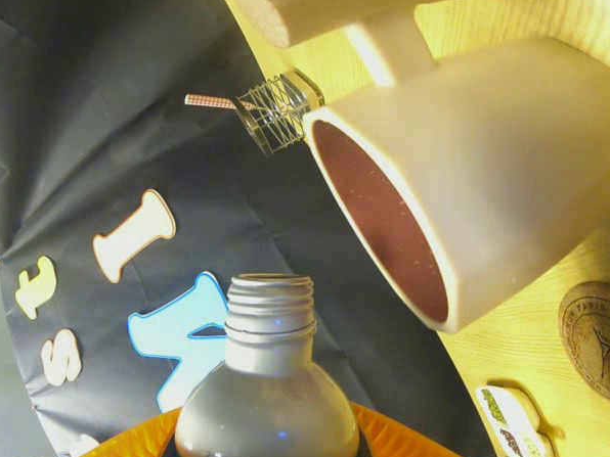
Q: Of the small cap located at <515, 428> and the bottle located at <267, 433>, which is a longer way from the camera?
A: The small cap
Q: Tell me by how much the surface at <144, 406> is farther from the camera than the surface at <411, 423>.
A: 5.3 inches
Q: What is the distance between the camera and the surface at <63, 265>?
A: 33.0 inches
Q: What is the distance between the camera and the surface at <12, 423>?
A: 28.1 inches
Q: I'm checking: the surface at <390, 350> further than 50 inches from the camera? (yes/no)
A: No
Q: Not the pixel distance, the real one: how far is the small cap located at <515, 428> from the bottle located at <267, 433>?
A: 11.5 inches
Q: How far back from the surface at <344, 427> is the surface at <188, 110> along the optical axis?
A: 29.1 inches
